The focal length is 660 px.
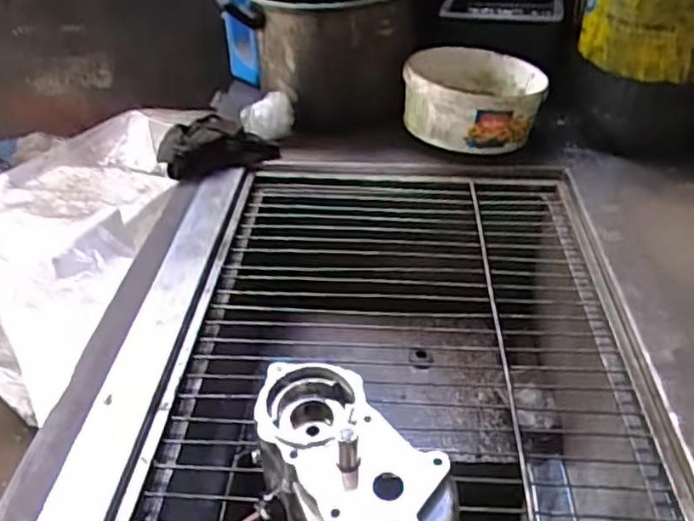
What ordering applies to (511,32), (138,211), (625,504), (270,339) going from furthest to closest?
1. (138,211)
2. (511,32)
3. (270,339)
4. (625,504)

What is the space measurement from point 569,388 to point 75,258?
0.747 meters

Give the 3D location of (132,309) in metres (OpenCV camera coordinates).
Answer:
(-0.220, 0.050, 0.669)

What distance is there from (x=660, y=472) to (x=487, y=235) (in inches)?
14.20

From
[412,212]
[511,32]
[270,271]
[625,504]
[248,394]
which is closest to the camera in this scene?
[625,504]

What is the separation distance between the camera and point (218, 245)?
2.549 feet

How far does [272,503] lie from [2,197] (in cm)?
89.6

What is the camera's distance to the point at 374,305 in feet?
2.300

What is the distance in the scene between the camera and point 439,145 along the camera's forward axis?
0.924 meters

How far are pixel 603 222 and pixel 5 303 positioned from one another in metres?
0.895

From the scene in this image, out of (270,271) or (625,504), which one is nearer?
(625,504)

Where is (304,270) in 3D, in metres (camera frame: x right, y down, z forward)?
(-0.049, 0.011, 0.753)

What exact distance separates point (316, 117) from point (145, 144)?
56.9cm

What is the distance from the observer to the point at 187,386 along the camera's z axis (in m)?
0.614

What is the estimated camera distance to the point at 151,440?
1.791ft

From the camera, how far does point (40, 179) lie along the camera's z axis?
1221 mm

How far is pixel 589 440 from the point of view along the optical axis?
55.8 centimetres

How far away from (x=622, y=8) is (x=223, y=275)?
593 mm

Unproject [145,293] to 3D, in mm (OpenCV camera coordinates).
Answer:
(-215, 35, 700)

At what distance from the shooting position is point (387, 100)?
3.367 feet

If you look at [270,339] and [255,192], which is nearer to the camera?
[270,339]

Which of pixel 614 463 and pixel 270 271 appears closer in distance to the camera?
pixel 614 463

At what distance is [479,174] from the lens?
91.0 cm
